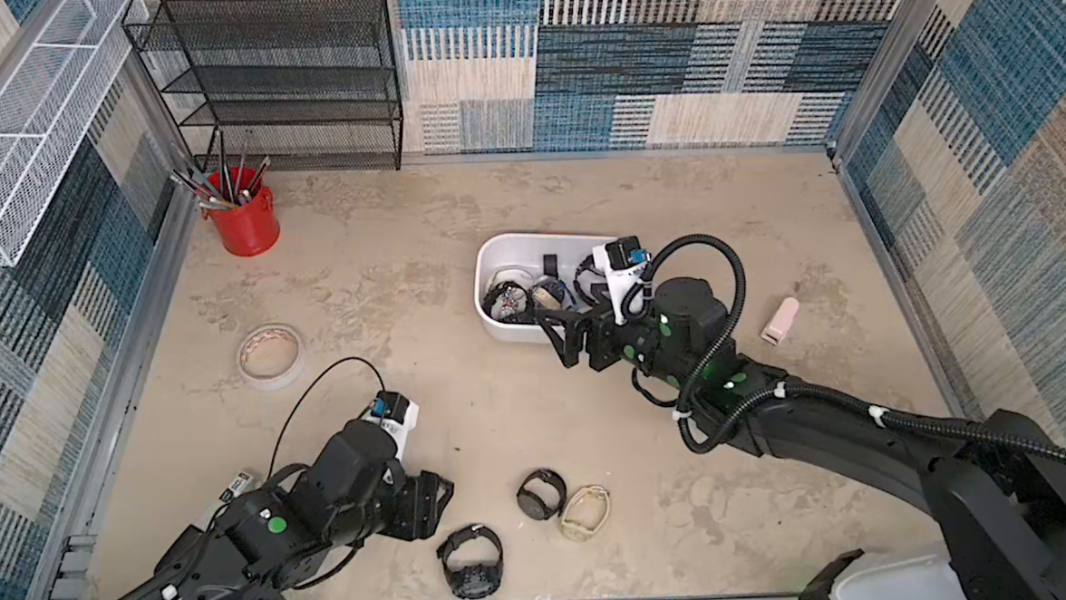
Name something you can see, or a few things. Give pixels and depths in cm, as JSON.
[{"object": "large black sport watch", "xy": [506, 300], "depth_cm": 102.3}, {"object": "translucent blue watch", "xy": [548, 295], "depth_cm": 98.1}, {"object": "black chunky watch front", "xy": [473, 579], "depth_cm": 76.2}, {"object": "black slim band watch", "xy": [542, 494], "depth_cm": 86.2}, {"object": "black wire shelf rack", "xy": [290, 66], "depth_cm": 111.8}, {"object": "red pen cup", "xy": [249, 227], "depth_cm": 110.0}]
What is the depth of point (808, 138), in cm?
125.6
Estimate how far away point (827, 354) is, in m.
0.986
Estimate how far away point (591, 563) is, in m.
0.814
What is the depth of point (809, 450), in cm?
58.2
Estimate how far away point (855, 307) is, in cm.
103.0
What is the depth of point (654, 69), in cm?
114.3
